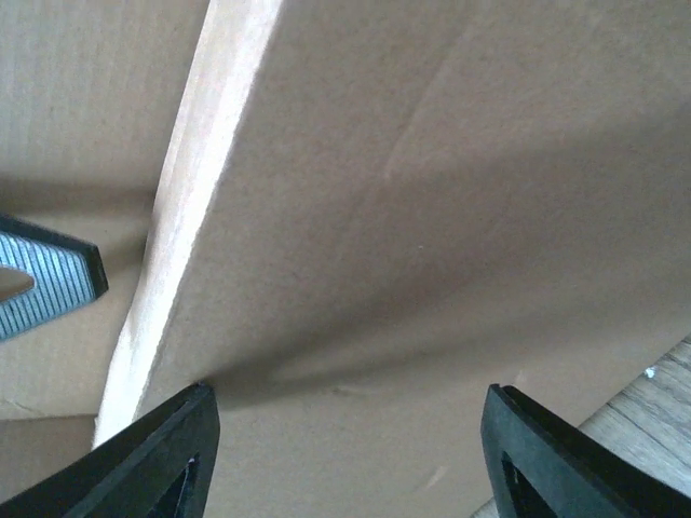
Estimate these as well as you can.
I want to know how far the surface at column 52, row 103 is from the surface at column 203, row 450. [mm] 96 millimeters
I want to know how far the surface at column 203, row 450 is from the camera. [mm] 91 millimeters
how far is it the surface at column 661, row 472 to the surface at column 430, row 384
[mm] 119 millimeters
